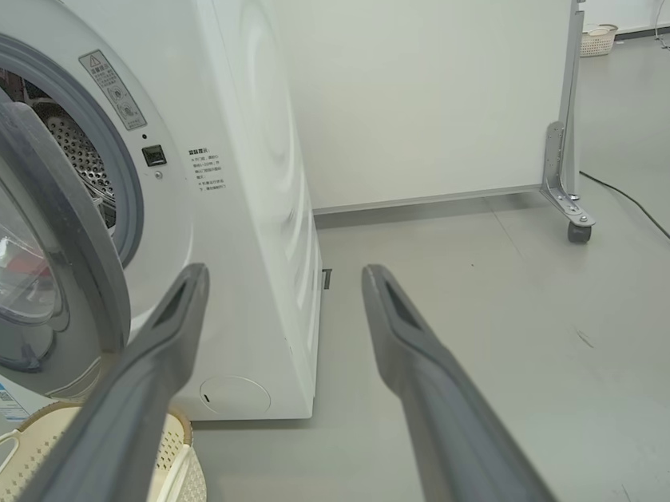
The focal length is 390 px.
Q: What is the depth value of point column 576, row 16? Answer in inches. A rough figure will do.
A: About 33 in.
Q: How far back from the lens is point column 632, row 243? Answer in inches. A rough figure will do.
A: About 37 in.
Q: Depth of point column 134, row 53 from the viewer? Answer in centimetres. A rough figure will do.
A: About 33 cm.
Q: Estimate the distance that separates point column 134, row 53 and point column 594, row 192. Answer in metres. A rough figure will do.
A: About 1.18 m.
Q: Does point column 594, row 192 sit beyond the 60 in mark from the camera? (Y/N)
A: N.
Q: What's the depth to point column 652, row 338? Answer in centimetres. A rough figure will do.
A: About 72 cm.
